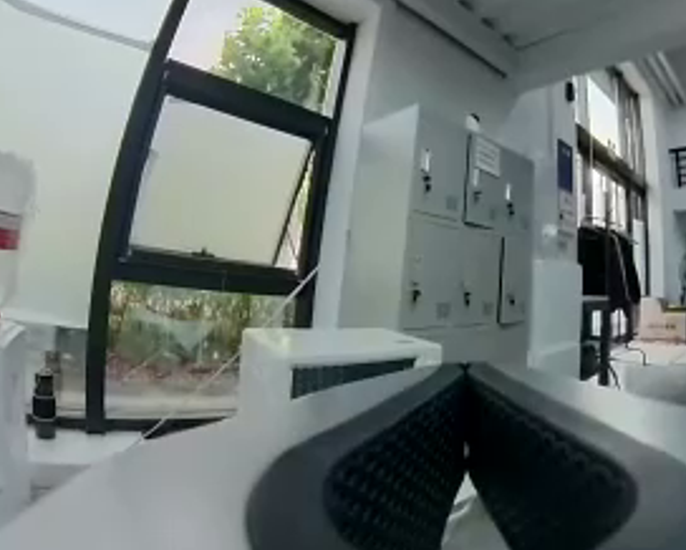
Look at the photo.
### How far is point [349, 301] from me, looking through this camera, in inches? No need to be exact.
about 67 in

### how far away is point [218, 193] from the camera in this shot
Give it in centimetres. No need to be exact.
about 191 cm

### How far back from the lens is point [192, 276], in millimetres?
about 1715 mm

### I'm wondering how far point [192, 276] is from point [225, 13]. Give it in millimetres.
about 1284 mm

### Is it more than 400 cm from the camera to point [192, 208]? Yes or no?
no

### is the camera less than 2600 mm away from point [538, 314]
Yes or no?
yes

